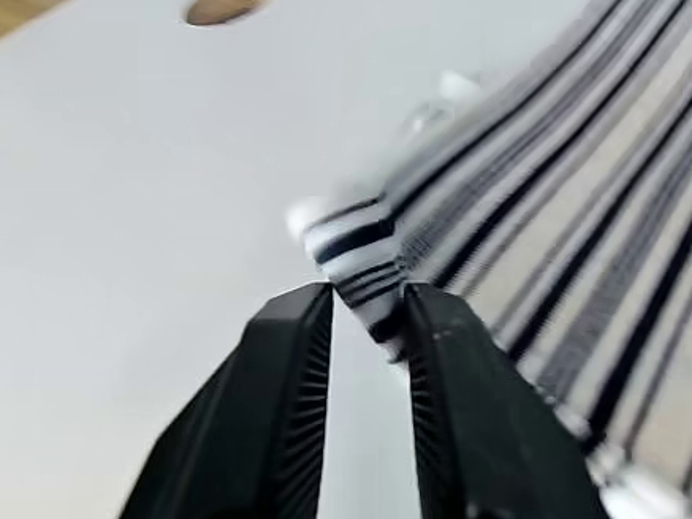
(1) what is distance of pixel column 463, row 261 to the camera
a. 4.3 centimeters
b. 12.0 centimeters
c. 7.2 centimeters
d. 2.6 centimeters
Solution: b
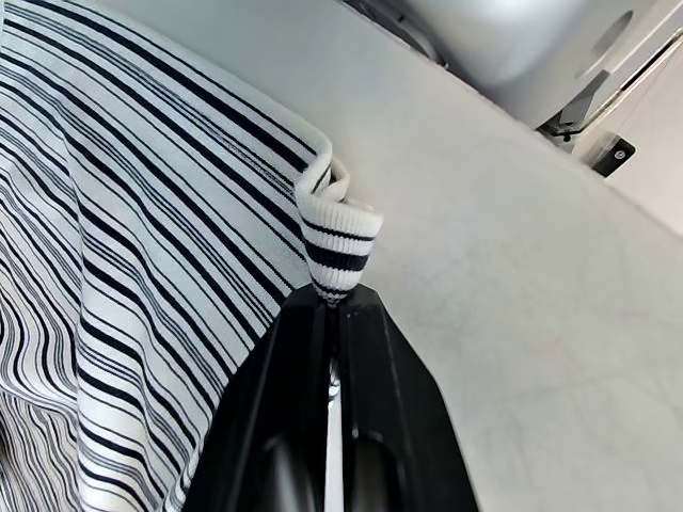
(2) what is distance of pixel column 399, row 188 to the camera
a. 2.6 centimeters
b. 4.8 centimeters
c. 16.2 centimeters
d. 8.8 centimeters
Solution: d
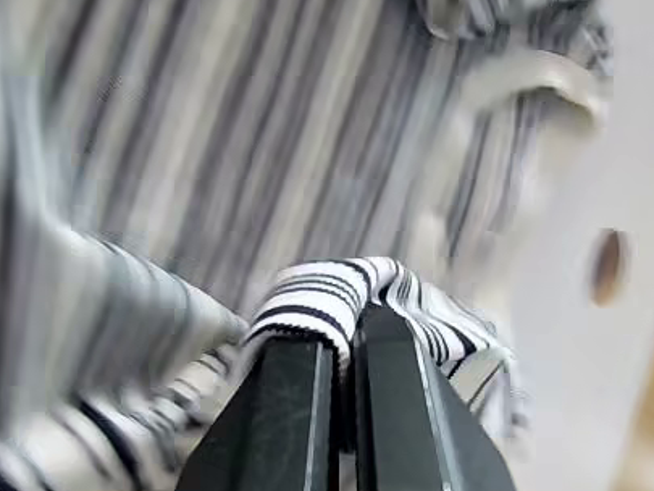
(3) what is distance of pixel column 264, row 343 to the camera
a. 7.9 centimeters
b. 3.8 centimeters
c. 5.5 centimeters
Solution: a
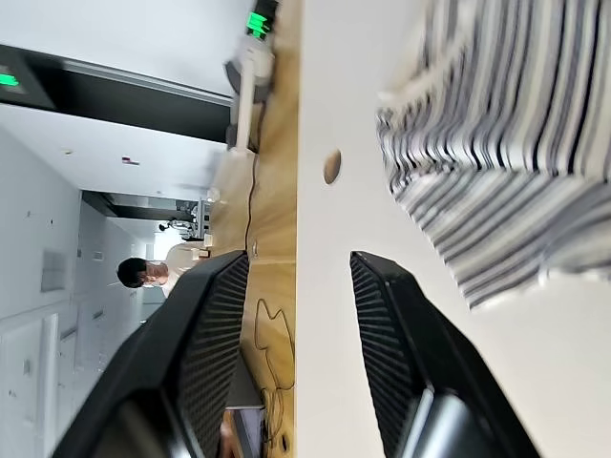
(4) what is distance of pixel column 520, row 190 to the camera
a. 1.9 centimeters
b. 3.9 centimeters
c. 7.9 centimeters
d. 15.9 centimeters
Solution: d
